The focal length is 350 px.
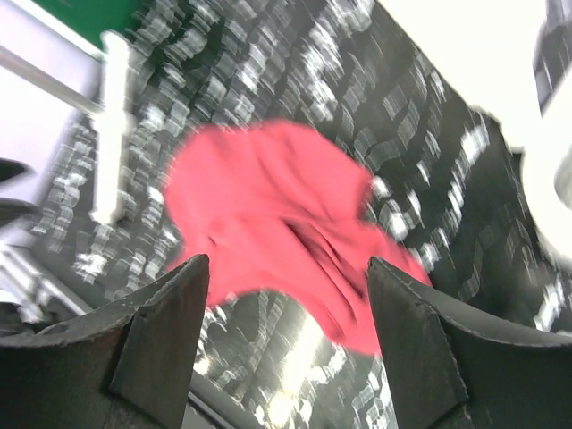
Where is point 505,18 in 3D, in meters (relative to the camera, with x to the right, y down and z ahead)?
(0.178, -0.165, 0.285)

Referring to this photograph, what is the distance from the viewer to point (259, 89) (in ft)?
1.627

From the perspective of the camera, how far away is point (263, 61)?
0.506 metres

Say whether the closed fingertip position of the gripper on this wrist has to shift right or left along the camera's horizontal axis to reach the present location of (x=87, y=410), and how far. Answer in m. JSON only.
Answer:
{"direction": "left", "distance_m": 0.036}

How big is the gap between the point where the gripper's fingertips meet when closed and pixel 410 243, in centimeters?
24.0

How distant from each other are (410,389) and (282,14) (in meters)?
0.543

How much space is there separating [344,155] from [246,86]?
204mm

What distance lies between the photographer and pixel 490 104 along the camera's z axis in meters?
0.335

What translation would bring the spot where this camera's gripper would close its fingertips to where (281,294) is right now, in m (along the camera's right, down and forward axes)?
(-0.007, 0.068, 0.255)

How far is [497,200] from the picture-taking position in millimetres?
328

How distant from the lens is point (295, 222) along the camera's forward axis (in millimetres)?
389

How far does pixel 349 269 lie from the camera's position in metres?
0.363

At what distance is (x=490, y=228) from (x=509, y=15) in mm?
179

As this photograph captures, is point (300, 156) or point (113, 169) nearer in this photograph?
point (300, 156)

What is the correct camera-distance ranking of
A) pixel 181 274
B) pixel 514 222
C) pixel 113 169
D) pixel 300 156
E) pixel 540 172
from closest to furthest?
pixel 181 274
pixel 540 172
pixel 514 222
pixel 300 156
pixel 113 169

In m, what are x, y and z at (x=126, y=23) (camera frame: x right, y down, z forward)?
(-0.325, -0.388, 0.690)

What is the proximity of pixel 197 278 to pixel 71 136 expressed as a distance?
0.712m

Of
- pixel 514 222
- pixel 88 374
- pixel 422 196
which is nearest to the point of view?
pixel 88 374

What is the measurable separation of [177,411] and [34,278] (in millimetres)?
682

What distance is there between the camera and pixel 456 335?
0.070 meters

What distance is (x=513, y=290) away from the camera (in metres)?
0.305

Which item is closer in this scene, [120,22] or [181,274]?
[181,274]

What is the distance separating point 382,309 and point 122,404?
0.283ft

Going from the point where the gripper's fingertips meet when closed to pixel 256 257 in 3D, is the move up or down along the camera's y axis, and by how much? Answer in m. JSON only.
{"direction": "down", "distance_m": 0.024}

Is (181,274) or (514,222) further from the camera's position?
(514,222)

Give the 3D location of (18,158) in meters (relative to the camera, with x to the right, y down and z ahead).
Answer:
(-0.516, -0.114, 0.658)

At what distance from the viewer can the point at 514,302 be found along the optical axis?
0.303m
